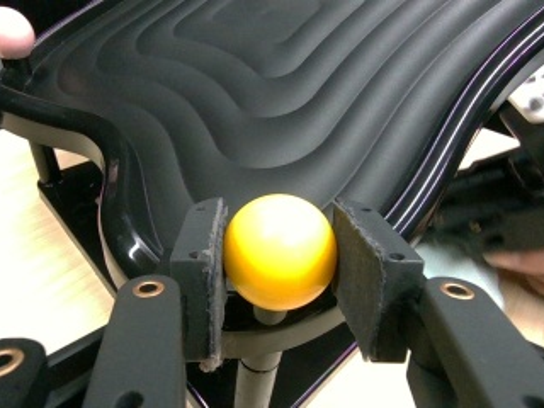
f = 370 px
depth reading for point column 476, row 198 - 24.2 cm
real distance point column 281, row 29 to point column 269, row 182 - 10.4 cm
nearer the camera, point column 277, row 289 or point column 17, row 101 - Point column 277, row 289
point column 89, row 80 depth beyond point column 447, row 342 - 14.9 cm
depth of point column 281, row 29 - 20.8 cm
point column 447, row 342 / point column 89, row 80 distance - 22.1 cm
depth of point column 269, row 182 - 15.5 cm
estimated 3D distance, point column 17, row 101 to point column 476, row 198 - 27.6 cm
